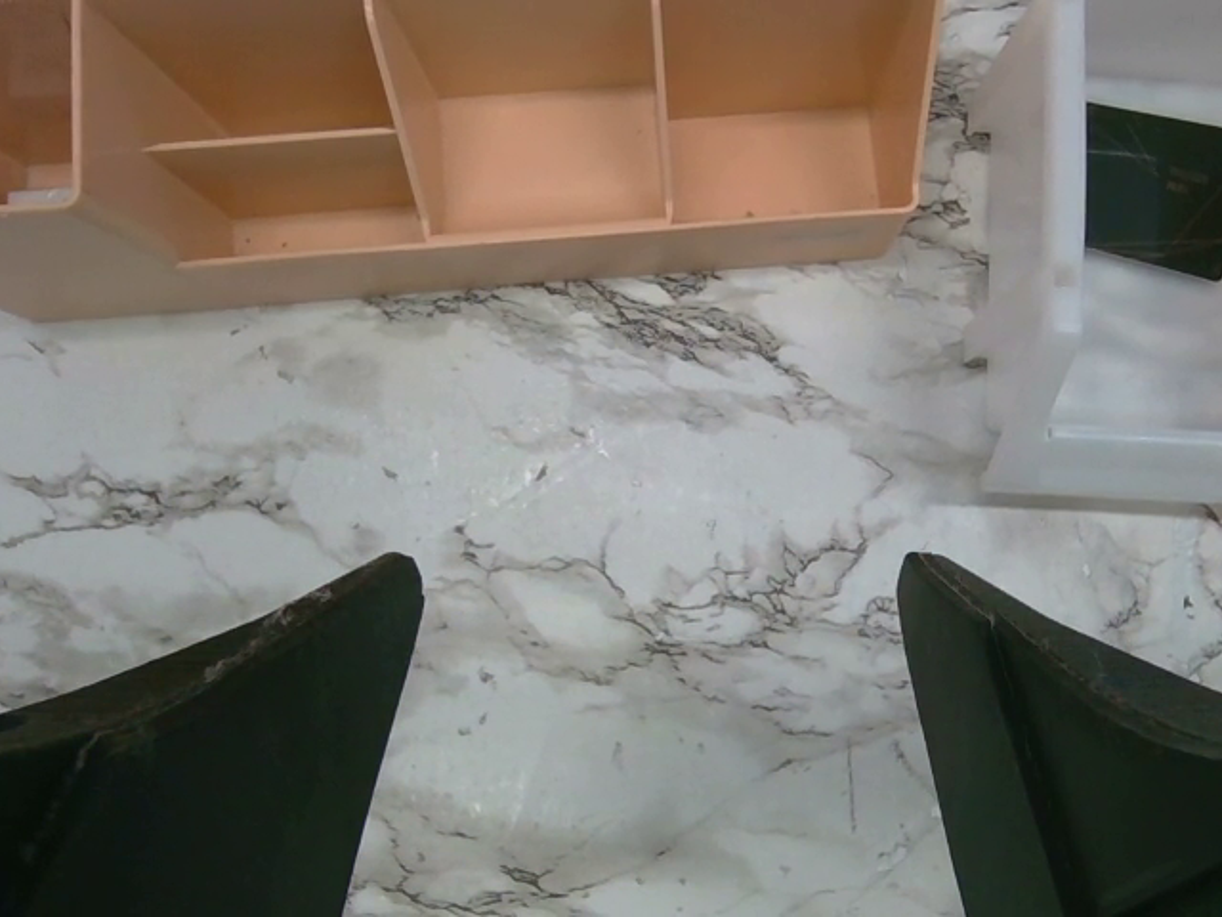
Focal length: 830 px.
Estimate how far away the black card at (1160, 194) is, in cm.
33.0
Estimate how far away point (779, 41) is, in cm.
27.4
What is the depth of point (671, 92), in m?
0.298
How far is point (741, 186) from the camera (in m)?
0.314
